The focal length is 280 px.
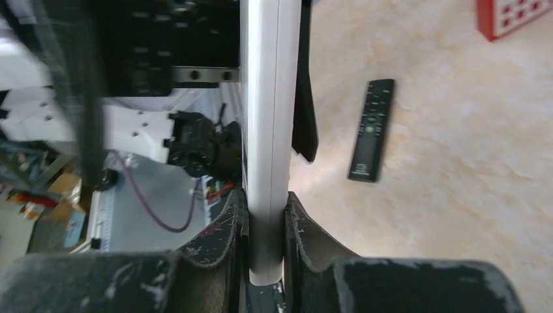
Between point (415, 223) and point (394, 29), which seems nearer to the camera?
point (415, 223)

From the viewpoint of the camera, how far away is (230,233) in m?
0.089

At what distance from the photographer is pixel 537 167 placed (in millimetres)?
278

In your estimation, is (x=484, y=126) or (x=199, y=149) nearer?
(x=484, y=126)

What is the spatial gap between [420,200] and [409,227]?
35 millimetres

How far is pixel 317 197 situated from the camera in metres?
0.412

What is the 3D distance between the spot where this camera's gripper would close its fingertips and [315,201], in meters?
0.273

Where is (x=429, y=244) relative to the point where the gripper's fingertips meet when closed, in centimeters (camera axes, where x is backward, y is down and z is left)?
(-16.0, 7.5, -17.3)

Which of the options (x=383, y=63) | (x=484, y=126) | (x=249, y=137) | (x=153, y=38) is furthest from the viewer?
(x=383, y=63)

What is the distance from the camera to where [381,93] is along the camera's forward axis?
39.5 cm

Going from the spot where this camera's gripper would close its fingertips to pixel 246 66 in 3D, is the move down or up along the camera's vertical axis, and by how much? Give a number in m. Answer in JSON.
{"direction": "up", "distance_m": 0.054}

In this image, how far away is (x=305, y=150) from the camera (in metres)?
0.139

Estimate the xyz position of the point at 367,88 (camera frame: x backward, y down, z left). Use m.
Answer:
(-0.412, -0.102, -0.133)

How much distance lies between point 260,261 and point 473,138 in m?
0.314

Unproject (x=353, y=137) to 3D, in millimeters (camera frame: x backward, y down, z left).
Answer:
(-412, -30, -112)

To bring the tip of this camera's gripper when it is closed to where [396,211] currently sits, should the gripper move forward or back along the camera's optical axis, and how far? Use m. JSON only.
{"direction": "forward", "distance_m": 0.193}

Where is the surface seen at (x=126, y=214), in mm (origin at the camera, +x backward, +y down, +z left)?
(-709, 141, 381)

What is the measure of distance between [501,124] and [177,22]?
0.343m

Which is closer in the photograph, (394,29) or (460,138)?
(460,138)

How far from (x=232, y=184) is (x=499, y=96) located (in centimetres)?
40.4

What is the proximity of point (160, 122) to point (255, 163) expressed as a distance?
13.83 inches

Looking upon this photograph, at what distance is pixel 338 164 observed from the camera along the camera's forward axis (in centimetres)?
41.0

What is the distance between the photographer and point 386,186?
1.179 ft

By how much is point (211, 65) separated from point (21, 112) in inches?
12.57

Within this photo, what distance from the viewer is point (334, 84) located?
46.8 centimetres

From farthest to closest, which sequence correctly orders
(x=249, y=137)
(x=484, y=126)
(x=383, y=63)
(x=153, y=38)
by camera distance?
(x=383, y=63), (x=484, y=126), (x=153, y=38), (x=249, y=137)

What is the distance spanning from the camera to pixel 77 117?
102mm
